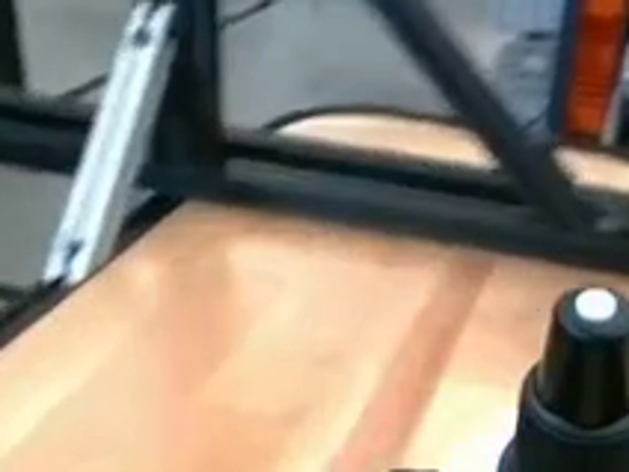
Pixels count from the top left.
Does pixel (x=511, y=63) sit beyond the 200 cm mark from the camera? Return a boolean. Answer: True
